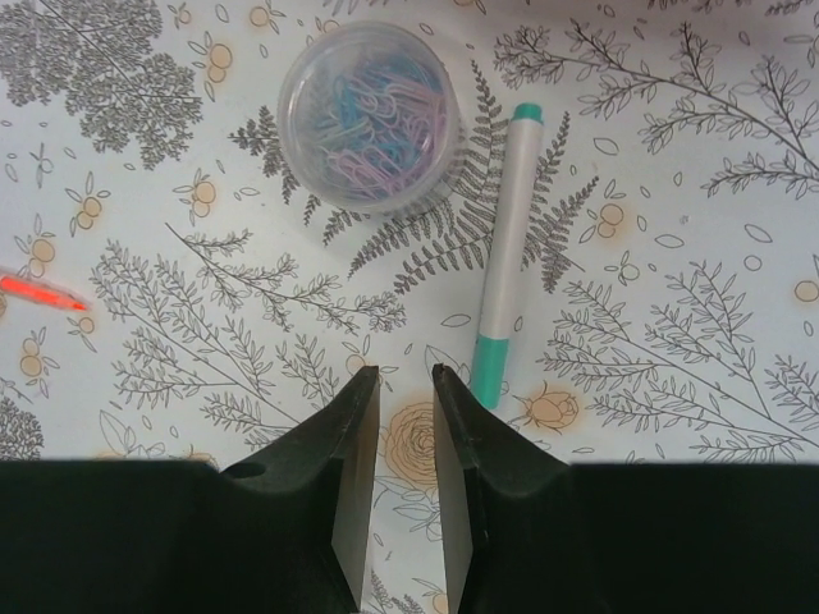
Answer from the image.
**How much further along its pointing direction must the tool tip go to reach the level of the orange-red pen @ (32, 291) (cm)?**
8.6 cm.

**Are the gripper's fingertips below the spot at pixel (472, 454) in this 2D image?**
No.

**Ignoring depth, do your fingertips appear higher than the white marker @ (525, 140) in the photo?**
No.

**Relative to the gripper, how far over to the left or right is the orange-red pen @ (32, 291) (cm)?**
18.7 cm left.

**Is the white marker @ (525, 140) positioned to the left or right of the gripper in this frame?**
Right.

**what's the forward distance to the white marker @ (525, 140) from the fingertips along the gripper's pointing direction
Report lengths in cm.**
9.8 cm.

